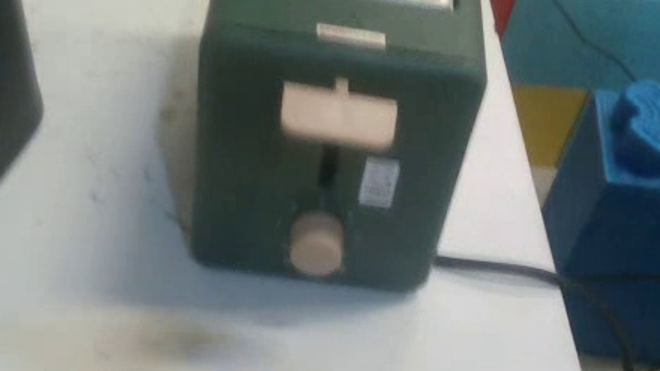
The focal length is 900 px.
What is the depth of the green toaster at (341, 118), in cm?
41.2
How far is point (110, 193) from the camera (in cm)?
53.8
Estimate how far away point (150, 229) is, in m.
0.53
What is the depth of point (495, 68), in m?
0.66
